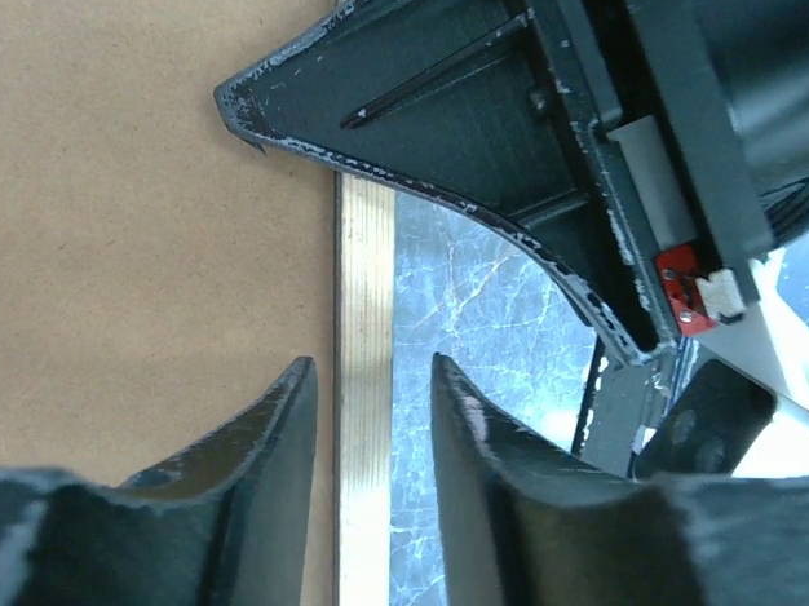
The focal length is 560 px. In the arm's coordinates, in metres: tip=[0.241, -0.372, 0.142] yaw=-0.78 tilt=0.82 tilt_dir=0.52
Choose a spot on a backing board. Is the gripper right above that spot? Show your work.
Backing board: at (82, 219)
Going straight down, the gripper lands at: (363, 360)
Offset right in the image ≈ -0.075 m
Offset up in the image ≈ 0.041 m
Image right, in the arm's axes = (cos(yaw), sin(yaw)) = (cos(-0.78), sin(-0.78)) = (0.711, -0.703)
Image up, in the arm's axes = (-sin(yaw), cos(yaw)) = (0.703, 0.711)
Move = offset right × image right + offset up × image up = -0.075 × (0.711, -0.703) + 0.041 × (0.703, 0.711) = (-0.025, 0.082) m
New position = tip + move = (0.241, -0.372) + (-0.025, 0.082) = (0.216, -0.290) m
Distance to move = √((-0.025)² + 0.082²) = 0.086 m
Lined up (within 0.02 m)? 0.086 ≥ 0.02, so no
